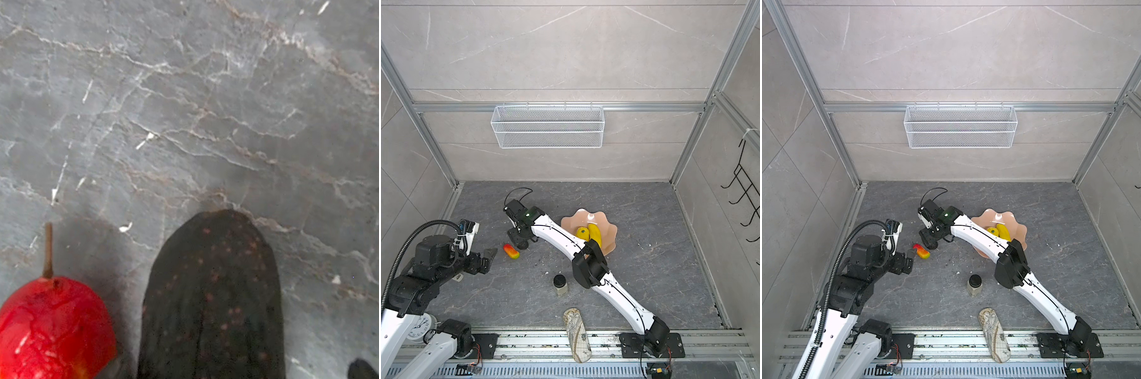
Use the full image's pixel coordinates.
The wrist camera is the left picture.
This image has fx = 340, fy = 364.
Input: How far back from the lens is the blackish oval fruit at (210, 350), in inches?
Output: From the viewpoint of this photo, the blackish oval fruit at (210, 350) is 3.4 in away.
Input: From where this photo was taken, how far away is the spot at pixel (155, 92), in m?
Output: The depth of the spot at pixel (155, 92) is 0.133 m.
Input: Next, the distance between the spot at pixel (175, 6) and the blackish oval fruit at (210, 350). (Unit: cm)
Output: A string stretched from the spot at pixel (175, 6) to the blackish oval fruit at (210, 350) would measure 11.2 cm.
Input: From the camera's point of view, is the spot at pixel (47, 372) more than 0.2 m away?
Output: Nope.
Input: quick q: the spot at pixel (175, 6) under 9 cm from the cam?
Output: Nope.
